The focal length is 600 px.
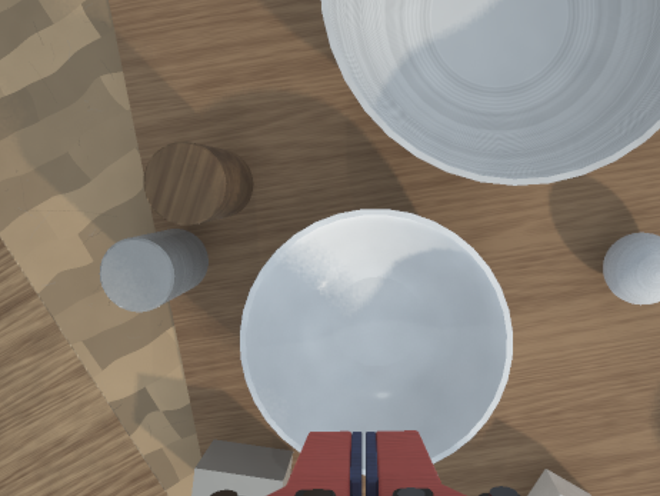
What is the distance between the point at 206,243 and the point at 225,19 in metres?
0.128

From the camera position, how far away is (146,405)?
37.9 centimetres

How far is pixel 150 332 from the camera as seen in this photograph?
0.374 m

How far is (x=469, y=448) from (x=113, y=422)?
1.164 meters

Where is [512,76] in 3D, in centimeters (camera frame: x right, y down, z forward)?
(10.2, -9.6, 33.3)

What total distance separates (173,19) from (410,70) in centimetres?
13.7

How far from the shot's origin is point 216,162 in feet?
0.965

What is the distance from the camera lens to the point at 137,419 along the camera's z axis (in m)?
0.381

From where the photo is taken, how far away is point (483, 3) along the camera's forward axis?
0.330m

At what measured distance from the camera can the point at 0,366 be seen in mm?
1360

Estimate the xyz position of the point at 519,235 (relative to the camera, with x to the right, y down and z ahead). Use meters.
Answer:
(0.110, -0.008, 0.346)

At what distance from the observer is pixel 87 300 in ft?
1.232

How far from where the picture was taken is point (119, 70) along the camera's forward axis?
14.14 inches

